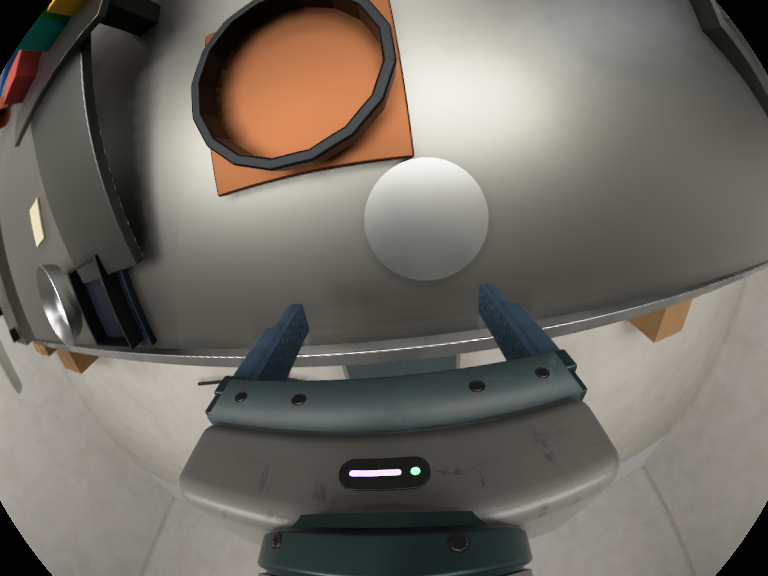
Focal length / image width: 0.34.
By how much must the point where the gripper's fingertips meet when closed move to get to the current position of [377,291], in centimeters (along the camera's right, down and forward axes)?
(-1.0, -1.0, 4.8)

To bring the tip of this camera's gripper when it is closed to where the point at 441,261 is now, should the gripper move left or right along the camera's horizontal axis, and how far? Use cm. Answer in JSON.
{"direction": "right", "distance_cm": 3.8}

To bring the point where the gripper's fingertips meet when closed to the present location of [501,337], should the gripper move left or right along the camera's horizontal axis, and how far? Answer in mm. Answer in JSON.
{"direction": "right", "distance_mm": 54}

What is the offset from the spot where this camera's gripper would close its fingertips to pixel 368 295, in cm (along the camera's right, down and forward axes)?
(-1.7, -0.7, 4.9)

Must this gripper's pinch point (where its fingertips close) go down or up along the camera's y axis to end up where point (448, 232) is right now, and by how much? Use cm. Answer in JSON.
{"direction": "up", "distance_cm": 5.2}

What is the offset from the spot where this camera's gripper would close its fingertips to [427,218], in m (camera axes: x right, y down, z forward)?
(0.026, -0.061, 0.016)

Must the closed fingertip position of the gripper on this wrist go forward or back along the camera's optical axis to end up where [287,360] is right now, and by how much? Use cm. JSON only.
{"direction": "back", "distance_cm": 3.5}

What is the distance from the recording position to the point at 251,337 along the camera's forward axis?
233 millimetres

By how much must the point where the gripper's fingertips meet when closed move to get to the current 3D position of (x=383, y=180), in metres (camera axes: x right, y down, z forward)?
(-0.005, -0.085, 0.006)

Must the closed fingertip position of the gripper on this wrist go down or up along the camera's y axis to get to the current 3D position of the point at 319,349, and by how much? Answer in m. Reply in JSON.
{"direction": "down", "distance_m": 0.042}

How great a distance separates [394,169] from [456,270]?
0.09m

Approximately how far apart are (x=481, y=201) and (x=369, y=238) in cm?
8.5

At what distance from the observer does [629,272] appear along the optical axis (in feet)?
0.65

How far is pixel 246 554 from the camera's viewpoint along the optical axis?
94.63 inches

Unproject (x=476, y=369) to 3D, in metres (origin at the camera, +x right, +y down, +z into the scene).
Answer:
(0.027, 0.024, 0.072)

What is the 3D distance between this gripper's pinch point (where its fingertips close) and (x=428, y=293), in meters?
0.06

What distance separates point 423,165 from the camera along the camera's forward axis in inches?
6.46

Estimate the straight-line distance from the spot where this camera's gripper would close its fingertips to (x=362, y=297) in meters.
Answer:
0.06

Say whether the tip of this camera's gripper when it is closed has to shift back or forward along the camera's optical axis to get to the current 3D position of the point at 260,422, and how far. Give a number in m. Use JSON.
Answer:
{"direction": "back", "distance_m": 0.102}

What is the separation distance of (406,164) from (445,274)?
0.280 ft
